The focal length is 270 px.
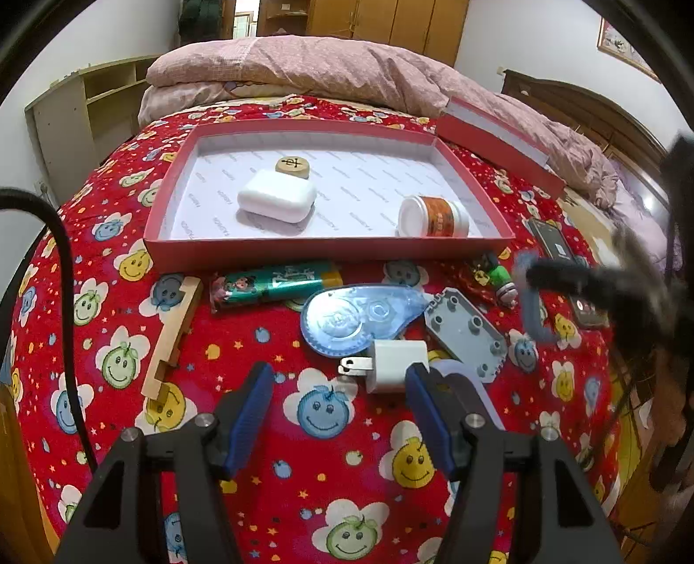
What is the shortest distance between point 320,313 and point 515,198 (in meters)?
0.341

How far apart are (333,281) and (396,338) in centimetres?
5.2

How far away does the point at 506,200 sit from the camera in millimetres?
304

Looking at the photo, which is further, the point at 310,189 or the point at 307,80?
the point at 307,80

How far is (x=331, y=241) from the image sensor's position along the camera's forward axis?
0.510 ft

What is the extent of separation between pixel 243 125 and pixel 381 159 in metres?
0.155

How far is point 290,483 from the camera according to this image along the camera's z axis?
0.338 feet

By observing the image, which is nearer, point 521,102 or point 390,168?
point 390,168

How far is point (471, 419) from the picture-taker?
72 millimetres

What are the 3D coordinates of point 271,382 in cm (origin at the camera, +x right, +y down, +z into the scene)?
(-3.4, 4.5, 11.3)

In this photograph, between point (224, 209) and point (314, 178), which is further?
point (314, 178)

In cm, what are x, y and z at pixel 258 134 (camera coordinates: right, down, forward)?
(-9.1, -15.7, 24.4)

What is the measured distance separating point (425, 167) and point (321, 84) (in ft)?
1.693

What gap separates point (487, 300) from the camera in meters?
0.191

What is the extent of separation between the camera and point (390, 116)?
50.3 centimetres

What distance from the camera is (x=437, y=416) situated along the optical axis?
7.8 centimetres

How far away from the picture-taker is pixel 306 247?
0.511ft

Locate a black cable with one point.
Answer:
(63,261)
